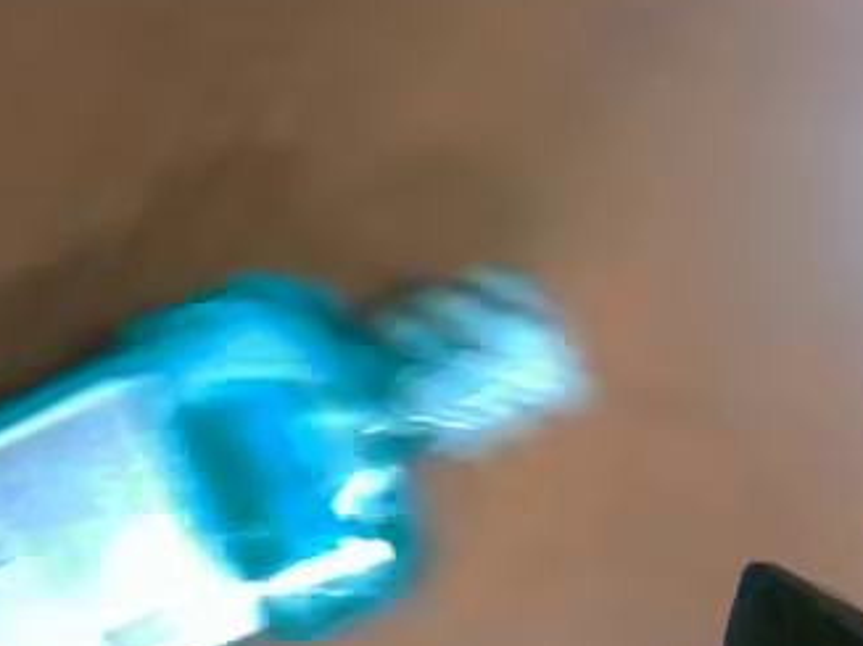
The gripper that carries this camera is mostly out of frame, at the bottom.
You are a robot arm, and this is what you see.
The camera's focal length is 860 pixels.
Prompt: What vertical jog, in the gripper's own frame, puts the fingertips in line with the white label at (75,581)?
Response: down by 5.2 cm

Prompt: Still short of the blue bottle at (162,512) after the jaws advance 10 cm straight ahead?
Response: nope

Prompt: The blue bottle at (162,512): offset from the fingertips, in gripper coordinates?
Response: left by 2.9 cm, down by 3.8 cm and forward by 6.5 cm

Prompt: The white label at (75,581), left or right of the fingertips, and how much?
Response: left by 4.7 cm

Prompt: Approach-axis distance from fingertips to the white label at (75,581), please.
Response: 6.0 cm

